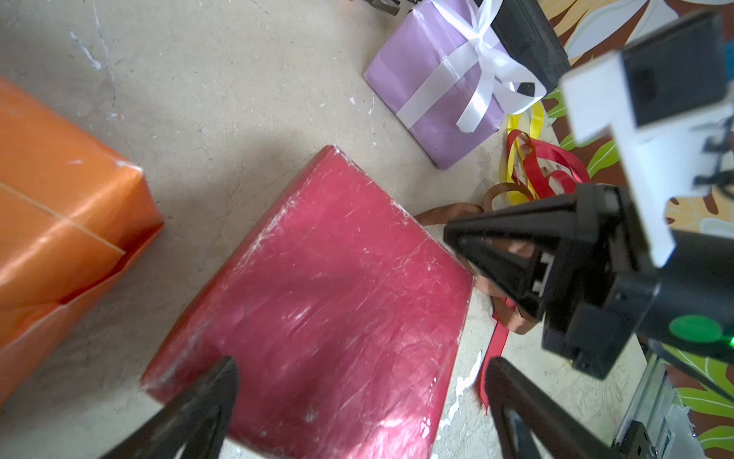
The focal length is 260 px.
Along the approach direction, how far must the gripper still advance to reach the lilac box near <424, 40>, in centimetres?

21.2 centimetres.

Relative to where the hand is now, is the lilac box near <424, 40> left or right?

Right.

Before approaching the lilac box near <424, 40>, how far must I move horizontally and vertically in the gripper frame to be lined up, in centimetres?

5.3 centimetres to the right, then 12.4 centimetres up.

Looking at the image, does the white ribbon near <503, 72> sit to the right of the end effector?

Yes.

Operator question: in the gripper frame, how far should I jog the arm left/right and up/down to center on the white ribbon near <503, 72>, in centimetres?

13.4 centimetres to the right, then 10.1 centimetres up.

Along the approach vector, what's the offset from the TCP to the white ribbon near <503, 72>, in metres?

0.223 metres.

